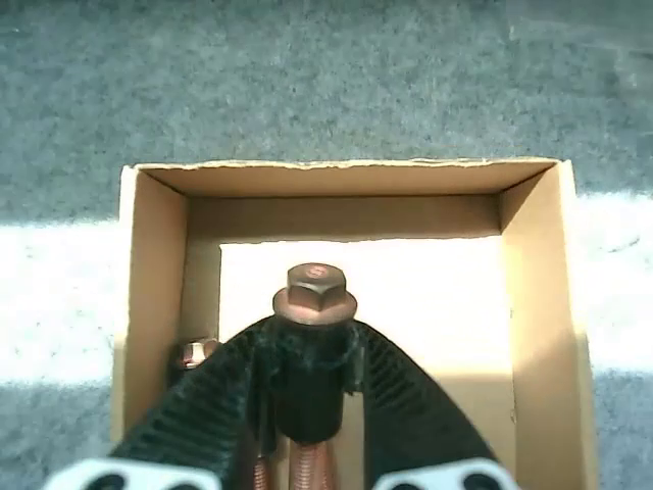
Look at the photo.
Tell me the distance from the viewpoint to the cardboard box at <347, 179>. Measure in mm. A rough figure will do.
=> Around 183 millimetres
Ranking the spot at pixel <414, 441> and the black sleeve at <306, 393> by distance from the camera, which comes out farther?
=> The black sleeve at <306, 393>
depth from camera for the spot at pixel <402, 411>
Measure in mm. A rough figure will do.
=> Around 92 millimetres
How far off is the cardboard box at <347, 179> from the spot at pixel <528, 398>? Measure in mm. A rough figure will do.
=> Around 112 millimetres
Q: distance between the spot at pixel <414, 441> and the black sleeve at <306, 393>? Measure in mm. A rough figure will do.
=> Around 40 millimetres
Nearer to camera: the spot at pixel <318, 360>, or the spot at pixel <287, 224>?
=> The spot at pixel <318, 360>
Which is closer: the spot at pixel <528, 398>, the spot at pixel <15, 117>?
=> The spot at pixel <528, 398>
